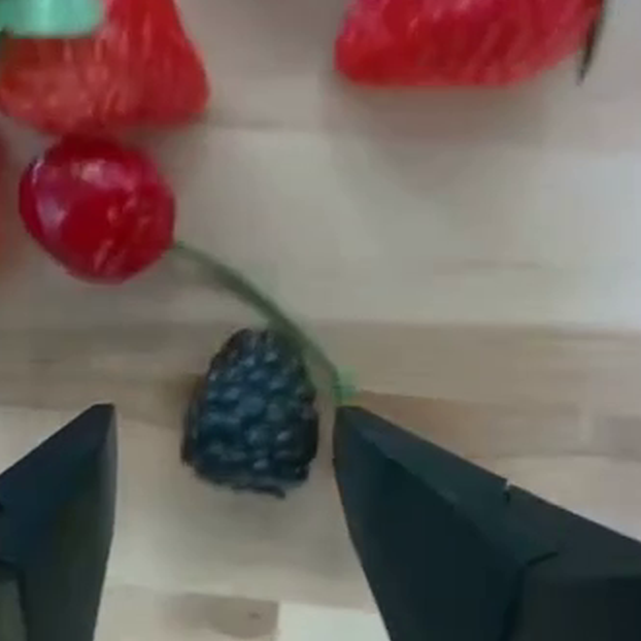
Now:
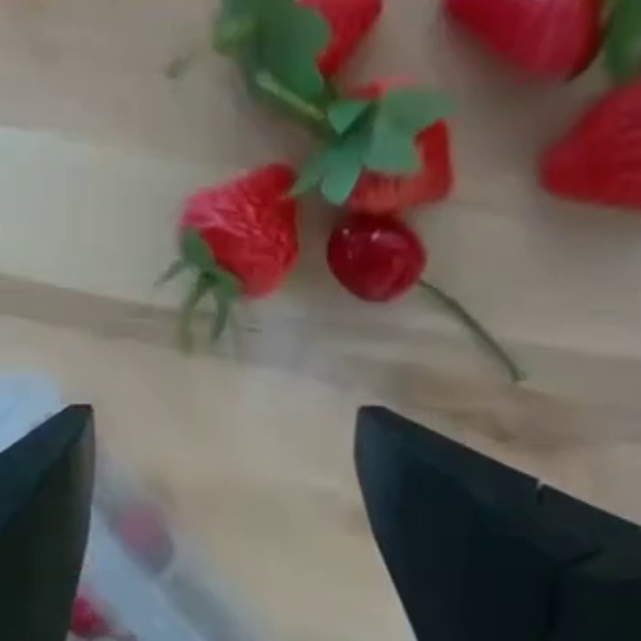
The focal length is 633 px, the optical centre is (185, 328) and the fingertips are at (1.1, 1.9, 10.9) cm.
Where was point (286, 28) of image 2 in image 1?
out of view
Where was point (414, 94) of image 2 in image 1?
out of view
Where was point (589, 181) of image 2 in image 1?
[401, 45]
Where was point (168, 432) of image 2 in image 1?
out of view
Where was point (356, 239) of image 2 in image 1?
[53, 180]
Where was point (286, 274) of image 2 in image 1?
out of view
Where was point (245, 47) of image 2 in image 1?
out of view
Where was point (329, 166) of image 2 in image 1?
out of view
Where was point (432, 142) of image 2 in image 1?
out of view
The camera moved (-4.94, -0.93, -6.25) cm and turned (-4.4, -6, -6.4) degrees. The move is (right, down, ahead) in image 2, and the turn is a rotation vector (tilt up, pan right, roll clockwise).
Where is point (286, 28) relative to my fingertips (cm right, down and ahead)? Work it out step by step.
Match in image 1: out of view, so can't triangulate
Depth by eye ~ 13.7 cm
Right of the camera = (x - centre x) * depth / focal length = (286 - 185) * 13.7 / 633 = 2.2 cm
Down from the camera = (y - centre y) * depth / focal length = (28 - 328) * 13.7 / 633 = -6.5 cm
Offset = (right, down, depth) - fingertips = (2.2, -6.5, 13.7) - (1.1, 1.9, 10.9) = (1.1, -8.4, 2.8) cm
Between the fingers? no
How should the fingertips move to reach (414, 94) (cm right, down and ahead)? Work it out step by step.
Match in image 1: out of view, so can't triangulate
Depth by eye ~ 13.8 cm
Right of the camera = (x - centre x) * depth / focal length = (414 - 185) * 13.8 / 633 = 5.0 cm
Down from the camera = (y - centre y) * depth / focal length = (94 - 328) * 13.8 / 633 = -5.1 cm
Offset = (right, down, depth) - fingertips = (5.0, -5.1, 13.8) - (1.1, 1.9, 10.9) = (3.9, -7.0, 2.9) cm
Between the fingers? no
